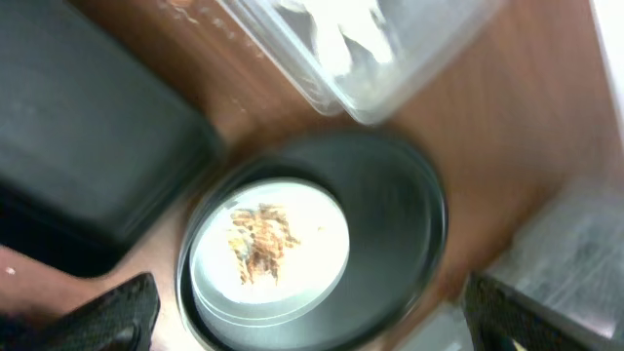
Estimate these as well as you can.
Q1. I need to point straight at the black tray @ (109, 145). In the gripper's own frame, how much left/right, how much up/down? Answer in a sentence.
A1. Go 0.185 meters to the left and 0.029 meters down.

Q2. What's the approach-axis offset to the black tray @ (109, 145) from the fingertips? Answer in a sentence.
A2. I'd say 0.198 meters.

